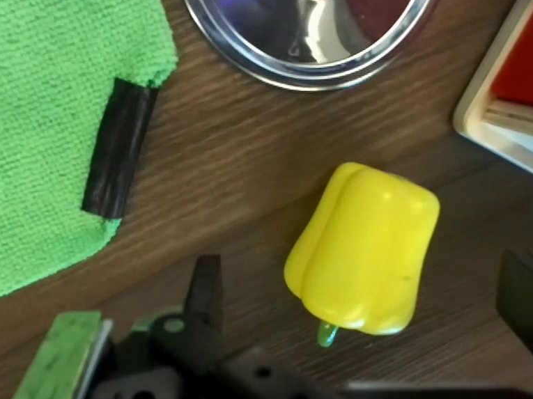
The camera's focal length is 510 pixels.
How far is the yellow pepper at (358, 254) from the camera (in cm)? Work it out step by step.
Real size ≈ 5.5 cm
Endpoints: (338, 326), (382, 172)
Size in pixels = √((382 - 338)² + (326 - 172)²) = 160 px
Distance = focal length · real size / size in pixels = 510 · 5.5 / 160 = 17.5 cm
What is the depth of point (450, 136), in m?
0.211
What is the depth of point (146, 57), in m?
0.166
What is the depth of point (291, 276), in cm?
19.5
